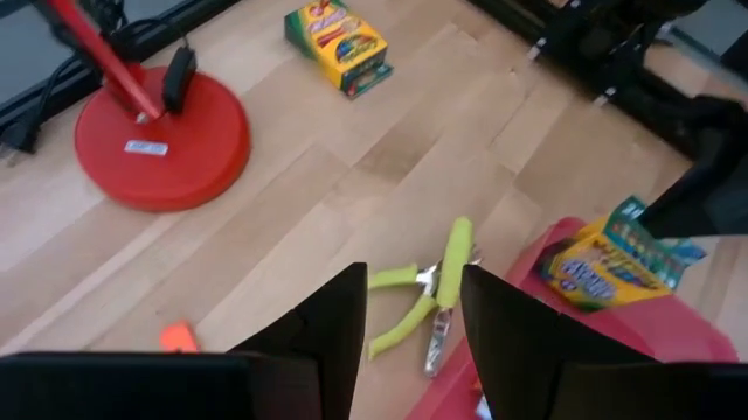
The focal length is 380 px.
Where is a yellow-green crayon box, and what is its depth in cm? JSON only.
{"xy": [611, 267], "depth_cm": 31.5}
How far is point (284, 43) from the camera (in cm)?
43.8
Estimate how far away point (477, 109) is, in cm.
45.4
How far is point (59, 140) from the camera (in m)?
0.35
